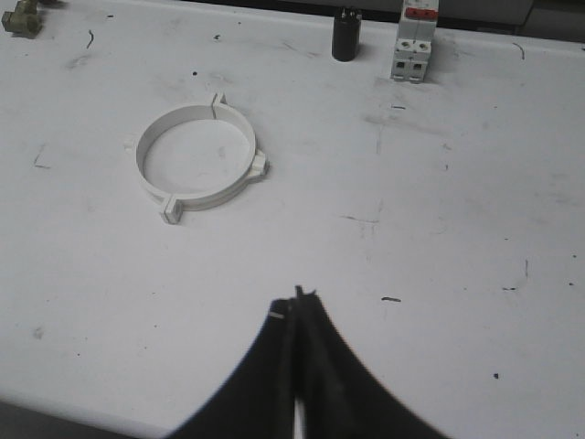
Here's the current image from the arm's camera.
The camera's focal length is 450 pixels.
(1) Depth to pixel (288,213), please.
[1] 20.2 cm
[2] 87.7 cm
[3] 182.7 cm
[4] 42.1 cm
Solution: [4] 42.1 cm
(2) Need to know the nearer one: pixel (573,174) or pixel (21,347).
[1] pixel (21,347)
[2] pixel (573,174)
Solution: [1] pixel (21,347)
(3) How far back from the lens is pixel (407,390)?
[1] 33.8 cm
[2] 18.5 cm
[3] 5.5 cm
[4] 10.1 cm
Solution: [1] 33.8 cm
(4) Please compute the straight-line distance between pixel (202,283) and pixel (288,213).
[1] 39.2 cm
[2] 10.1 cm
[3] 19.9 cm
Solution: [2] 10.1 cm
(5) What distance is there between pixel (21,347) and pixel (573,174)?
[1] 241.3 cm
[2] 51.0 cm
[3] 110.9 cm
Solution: [2] 51.0 cm
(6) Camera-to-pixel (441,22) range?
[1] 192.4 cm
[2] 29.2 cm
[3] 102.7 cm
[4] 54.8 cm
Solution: [4] 54.8 cm
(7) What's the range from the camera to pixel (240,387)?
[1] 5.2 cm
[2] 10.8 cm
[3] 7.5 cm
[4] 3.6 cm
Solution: [3] 7.5 cm
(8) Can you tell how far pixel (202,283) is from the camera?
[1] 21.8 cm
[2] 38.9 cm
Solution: [2] 38.9 cm
